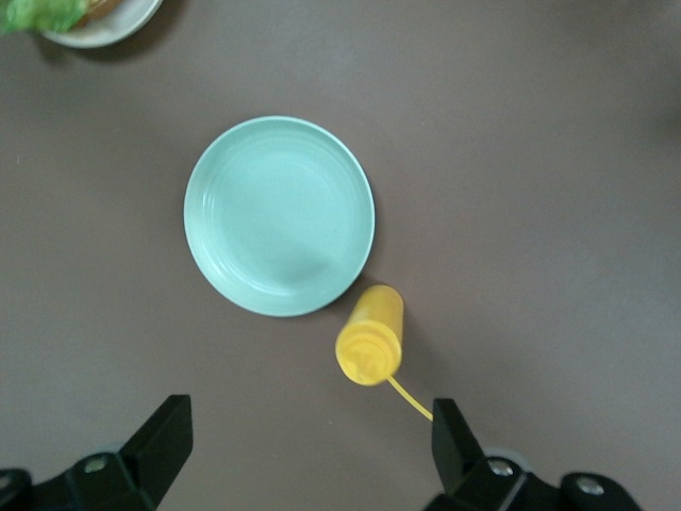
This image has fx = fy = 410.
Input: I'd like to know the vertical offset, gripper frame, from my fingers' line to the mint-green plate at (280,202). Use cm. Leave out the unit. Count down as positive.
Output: -8.5
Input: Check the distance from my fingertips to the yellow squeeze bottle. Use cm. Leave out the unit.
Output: 13.0
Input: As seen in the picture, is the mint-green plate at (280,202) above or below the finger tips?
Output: above
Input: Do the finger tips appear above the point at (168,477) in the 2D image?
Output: yes
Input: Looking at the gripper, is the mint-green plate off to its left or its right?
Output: left
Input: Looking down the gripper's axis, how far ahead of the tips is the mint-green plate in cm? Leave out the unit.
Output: 27.7
